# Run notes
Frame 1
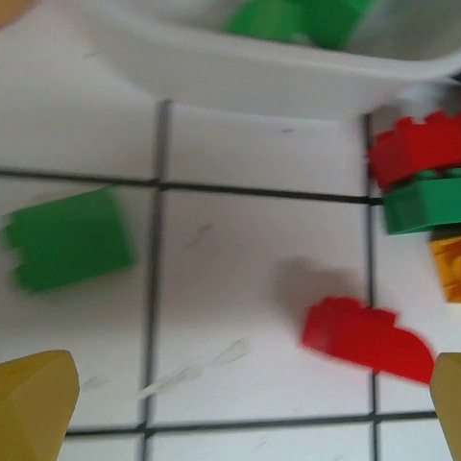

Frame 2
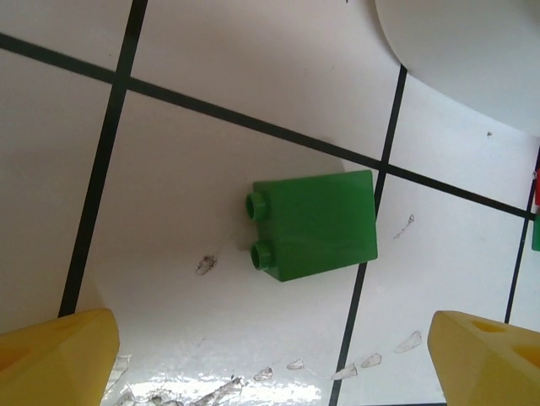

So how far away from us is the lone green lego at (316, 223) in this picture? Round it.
0.11m
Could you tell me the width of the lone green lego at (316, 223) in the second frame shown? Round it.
0.04m
